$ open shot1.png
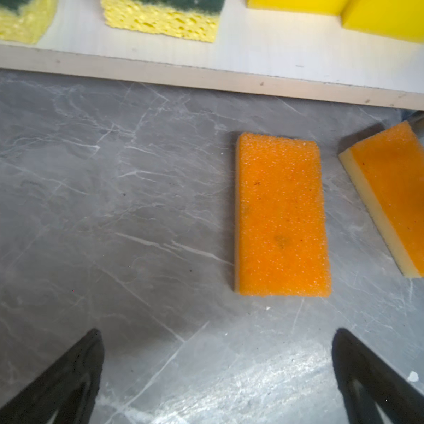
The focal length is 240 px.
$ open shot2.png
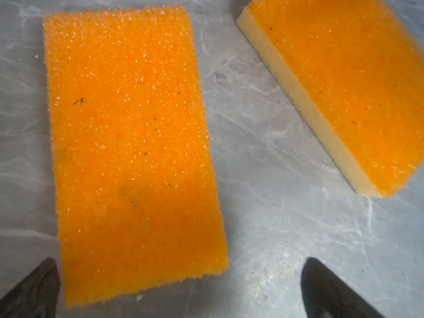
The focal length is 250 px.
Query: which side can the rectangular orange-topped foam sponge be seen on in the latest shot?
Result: left
